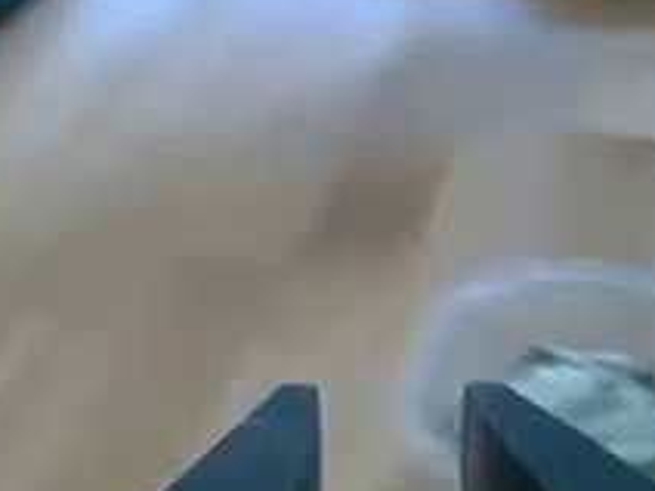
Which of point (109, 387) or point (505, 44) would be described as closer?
point (109, 387)

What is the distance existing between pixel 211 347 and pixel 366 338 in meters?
0.059

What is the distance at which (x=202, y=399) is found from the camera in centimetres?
36.1

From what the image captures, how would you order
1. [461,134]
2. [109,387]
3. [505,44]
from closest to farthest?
[109,387]
[461,134]
[505,44]

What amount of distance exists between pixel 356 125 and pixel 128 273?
0.485 ft

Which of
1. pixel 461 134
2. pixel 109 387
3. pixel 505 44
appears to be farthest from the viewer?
pixel 505 44

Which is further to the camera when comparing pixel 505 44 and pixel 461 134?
pixel 505 44

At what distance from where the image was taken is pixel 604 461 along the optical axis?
84 mm

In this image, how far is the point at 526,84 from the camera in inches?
20.79

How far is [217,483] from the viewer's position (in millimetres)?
78

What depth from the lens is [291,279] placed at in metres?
0.412

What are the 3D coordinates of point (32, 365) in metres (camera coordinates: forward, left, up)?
(0.377, 0.114, -0.046)

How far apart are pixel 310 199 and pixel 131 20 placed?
0.742 ft

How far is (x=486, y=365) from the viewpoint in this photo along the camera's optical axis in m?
0.342

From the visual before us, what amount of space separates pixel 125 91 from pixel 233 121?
7.3cm

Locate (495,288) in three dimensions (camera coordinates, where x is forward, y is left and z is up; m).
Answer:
(0.341, -0.056, -0.015)

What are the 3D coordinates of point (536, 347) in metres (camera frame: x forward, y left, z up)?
(0.347, -0.070, -0.035)

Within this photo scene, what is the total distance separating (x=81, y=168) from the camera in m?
0.483

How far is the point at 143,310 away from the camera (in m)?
0.401

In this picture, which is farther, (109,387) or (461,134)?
(461,134)

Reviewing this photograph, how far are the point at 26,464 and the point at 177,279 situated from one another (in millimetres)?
106

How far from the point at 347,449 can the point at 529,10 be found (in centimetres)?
34.3

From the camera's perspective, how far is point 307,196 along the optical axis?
1.507ft
